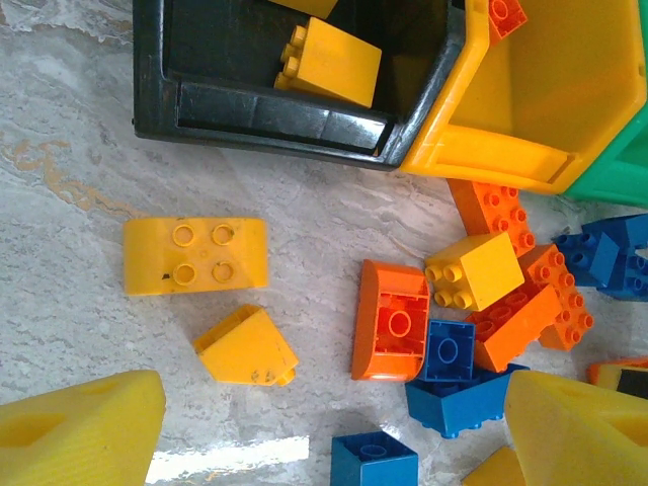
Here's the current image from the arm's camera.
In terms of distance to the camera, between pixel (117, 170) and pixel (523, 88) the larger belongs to pixel (523, 88).
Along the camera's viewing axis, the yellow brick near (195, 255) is 17 cm out.
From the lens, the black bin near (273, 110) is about 16 cm away.
